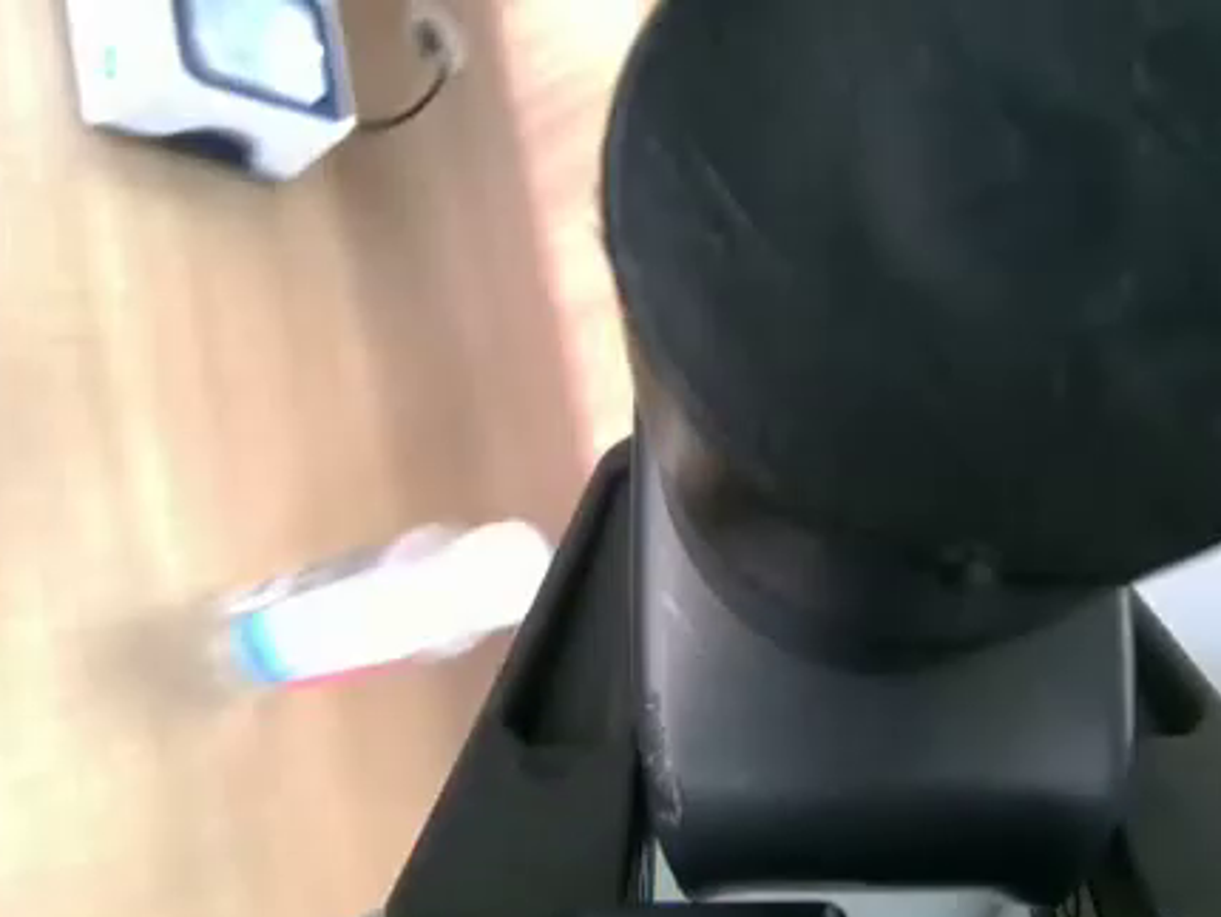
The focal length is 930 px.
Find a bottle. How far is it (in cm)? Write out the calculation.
Location: (376, 611)
Edge pixels: (380, 547), (400, 662)
Span in pixels = sqrt((400 - 380)**2 + (662 - 547)**2) = 117 px
Physical span ~ 4.7 cm
Distance from the camera = focal length * physical span / span in pixels = 930 * 4.7 / 117 = 37.4 cm
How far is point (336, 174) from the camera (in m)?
0.613
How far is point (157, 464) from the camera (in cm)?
46.7
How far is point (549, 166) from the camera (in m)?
0.760
